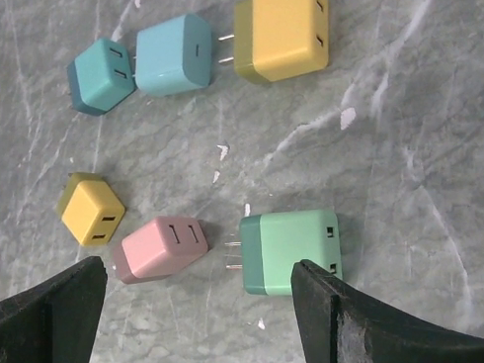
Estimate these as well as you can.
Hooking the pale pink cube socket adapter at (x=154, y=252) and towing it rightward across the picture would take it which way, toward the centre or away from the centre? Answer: Toward the centre
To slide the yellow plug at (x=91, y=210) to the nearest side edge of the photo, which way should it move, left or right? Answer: Left
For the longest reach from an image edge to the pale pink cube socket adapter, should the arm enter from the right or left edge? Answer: Right
